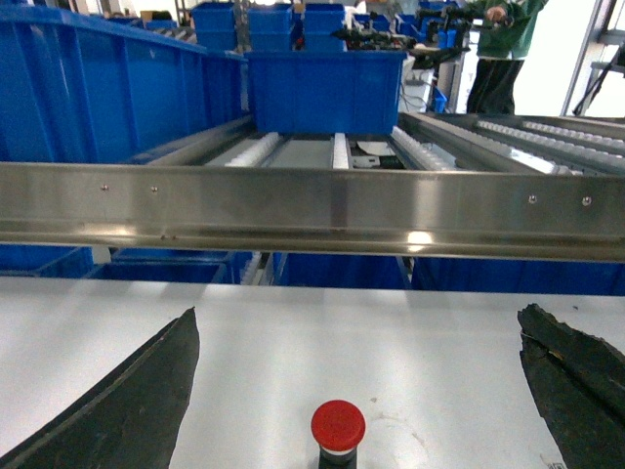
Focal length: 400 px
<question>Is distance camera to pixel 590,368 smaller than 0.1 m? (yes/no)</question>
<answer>yes</answer>
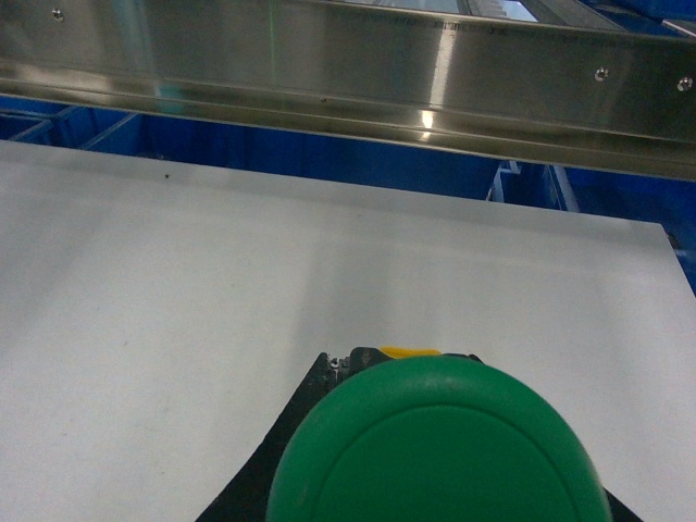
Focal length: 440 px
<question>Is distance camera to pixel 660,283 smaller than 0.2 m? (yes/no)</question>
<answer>no</answer>
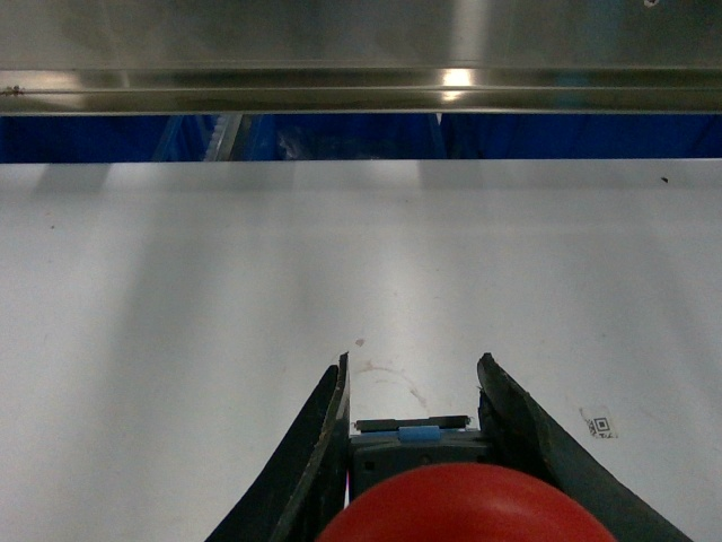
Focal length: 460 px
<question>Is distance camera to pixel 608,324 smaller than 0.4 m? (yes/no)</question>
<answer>yes</answer>
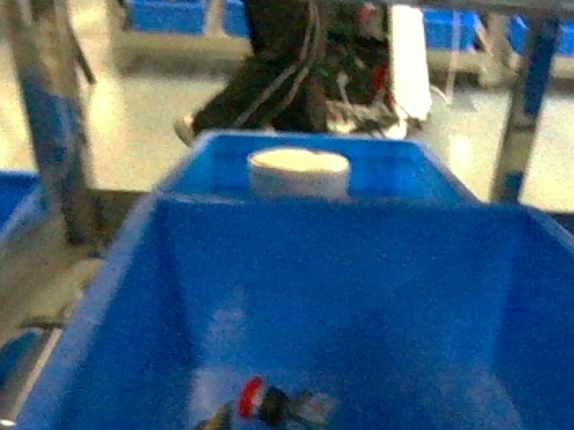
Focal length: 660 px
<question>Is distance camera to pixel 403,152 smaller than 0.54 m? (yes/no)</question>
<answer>no</answer>
